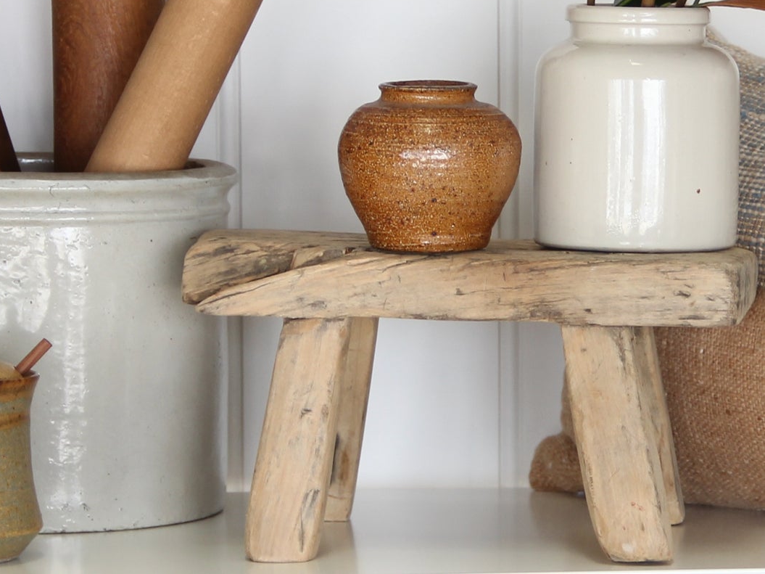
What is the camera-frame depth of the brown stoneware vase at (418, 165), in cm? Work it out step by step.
Edges: (338, 161), (520, 161)
True size across the line of sight ≈ 9.6 cm
Size in the image = 520 − 338 = 182 px
Focal length ≈ 3360 px
Depth = focal length × true size / size in the image = 3360 × 9.6 / 182 = 177.2 cm
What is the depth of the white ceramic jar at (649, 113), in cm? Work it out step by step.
Edges: (636, 7), (636, 252)
True size across the line of sight ≈ 13.0 cm
Size in the image = 252 − 7 = 245 px
Depth = focal length × true size / size in the image = 3360 × 13.0 / 245 = 178.3 cm
